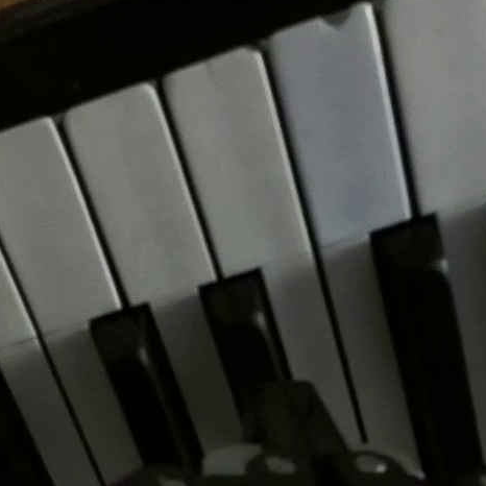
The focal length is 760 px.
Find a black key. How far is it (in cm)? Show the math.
Pixel: (247, 320)
Endpoints: (218, 353), (277, 336)
Apparent size = sqrt((277 - 218)**2 + (353 - 336)**2) = 61 px
Physical size ~ 1.4 cm
Depth = focal length * physical size / apparent size = 760 * 1.4 / 61 = 17.4 cm
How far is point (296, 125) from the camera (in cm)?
16.5
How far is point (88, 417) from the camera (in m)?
0.195
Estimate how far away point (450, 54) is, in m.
0.158
